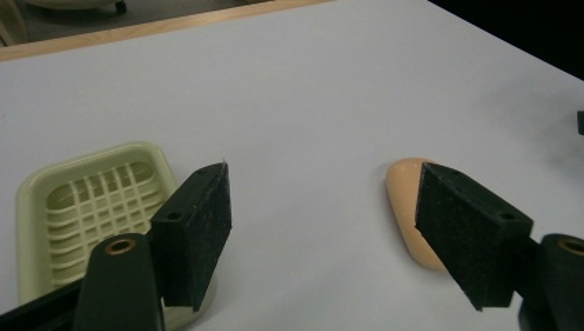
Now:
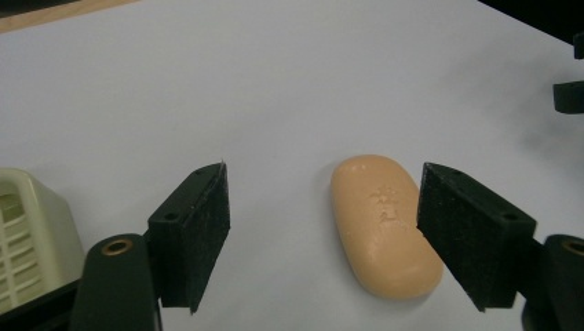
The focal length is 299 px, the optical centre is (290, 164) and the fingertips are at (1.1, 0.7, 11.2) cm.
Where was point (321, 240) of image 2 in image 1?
[378, 222]
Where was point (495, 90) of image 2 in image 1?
[522, 116]
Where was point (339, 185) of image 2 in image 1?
[394, 179]
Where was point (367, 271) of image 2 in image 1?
[418, 246]
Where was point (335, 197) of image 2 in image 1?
[390, 188]
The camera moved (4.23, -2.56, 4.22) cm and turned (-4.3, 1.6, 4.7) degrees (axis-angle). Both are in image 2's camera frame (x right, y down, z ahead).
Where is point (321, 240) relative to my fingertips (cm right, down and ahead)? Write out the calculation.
Match in image 1: (378, 222)
Lens distortion: small
With the camera's turn undone = (378, 222) rotated by (4.3, -1.6, -4.7) degrees = (372, 192)
Shift in x = 372 - 321 = 51 px
Pixels from centre = 372 - 290 = 82 px
Depth = (focal length * move right - pixels from centre * move ahead) / shift = (299 * 4.23 - 82 * 4.22) / 51 = (1264.77 - 346.04) / 51 = 918.73 / 51 = 18.0 cm
Right of the camera = (x - centre x) * depth / focal length = (321 - 290) * 18.0 / 299 = 1.9 cm
Down from the camera = (y - centre y) * depth / focal length = (240 - 164) * 18.0 / 299 = 4.6 cm
Offset = (right, down, depth) - fingertips = (1.9, 4.6, 18.0) - (1.1, 0.7, 11.2) = (0.8, 3.9, 6.8) cm
Would the fingertips close on that exact spot? no
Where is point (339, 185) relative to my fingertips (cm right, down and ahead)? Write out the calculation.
Match in image 1: (394, 179)
Lens distortion: small
With the camera's turn undone = (394, 179) rotated by (4.3, -1.6, -4.7) degrees = (385, 148)
Shift in x = 385 - 339 = 46 px
Pixels from centre = 385 - 290 = 95 px
Depth = (focal length * move right - pixels from centre * move ahead) / shift = (299 * 4.23 - 95 * 4.22) / 46 = (1264.77 - 400.9) / 46 = 863.87 / 46 = 18.8 cm
Right of the camera = (x - centre x) * depth / focal length = (339 - 290) * 18.8 / 299 = 3.1 cm
Down from the camera = (y - centre y) * depth / focal length = (185 - 164) * 18.8 / 299 = 1.3 cm
Offset = (right, down, depth) - fingertips = (3.1, 1.3, 18.8) - (1.1, 0.7, 11.2) = (2.0, 0.6, 7.6) cm
Would the fingertips close on that exact spot? no
